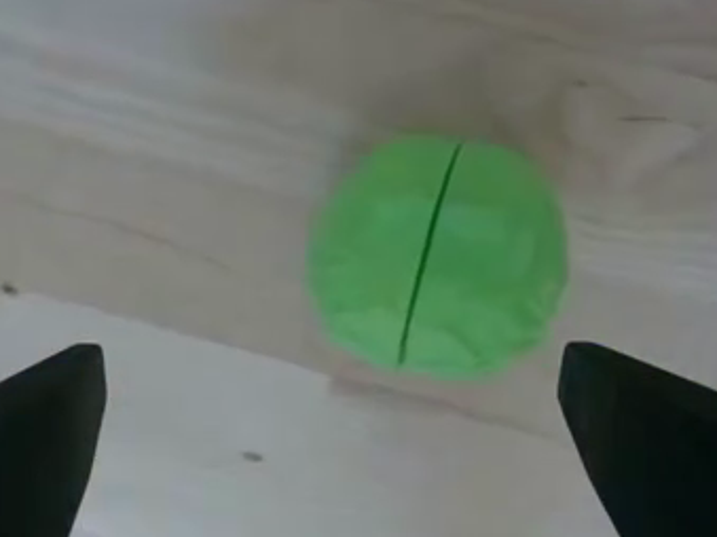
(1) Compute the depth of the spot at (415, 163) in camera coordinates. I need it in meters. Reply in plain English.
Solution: 0.138 m from the camera.
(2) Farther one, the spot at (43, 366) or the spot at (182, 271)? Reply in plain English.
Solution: The spot at (182, 271) is further away.
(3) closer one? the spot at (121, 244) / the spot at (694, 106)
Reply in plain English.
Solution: The spot at (694, 106).
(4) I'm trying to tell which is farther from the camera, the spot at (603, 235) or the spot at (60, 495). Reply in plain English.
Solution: The spot at (603, 235) is farther.
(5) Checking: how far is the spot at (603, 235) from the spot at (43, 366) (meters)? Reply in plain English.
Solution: That's roughly 0.124 m.
